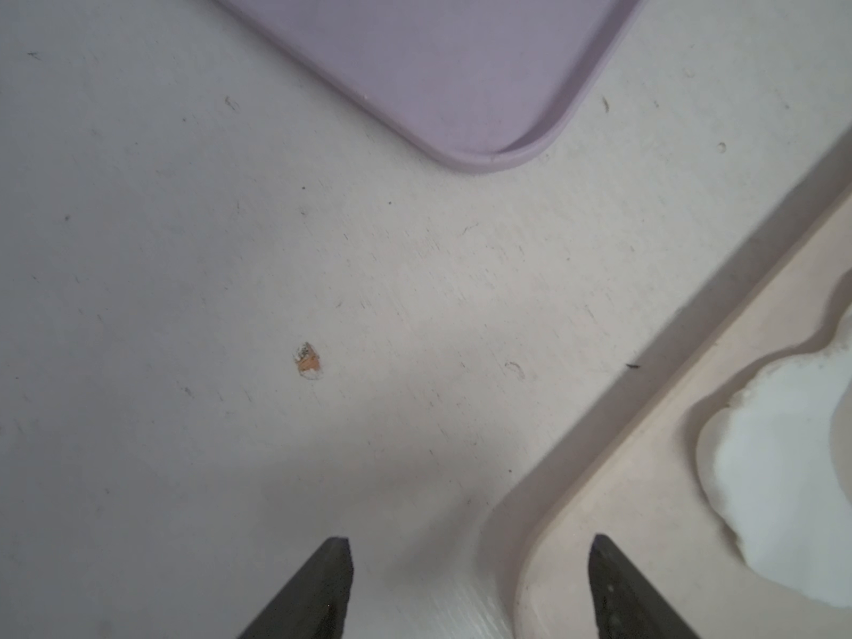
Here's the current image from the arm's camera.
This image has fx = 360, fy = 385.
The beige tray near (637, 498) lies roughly 8.0 cm from the fingertips.
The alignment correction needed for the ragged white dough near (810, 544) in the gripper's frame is 13.4 cm to the right and 3.2 cm down.
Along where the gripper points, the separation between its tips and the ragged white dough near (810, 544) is 1.7 cm.
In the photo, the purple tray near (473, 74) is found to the right of the gripper.
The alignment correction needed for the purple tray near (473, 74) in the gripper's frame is 1.6 cm to the right and 10.7 cm up.
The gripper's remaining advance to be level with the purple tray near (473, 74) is 9.4 cm.
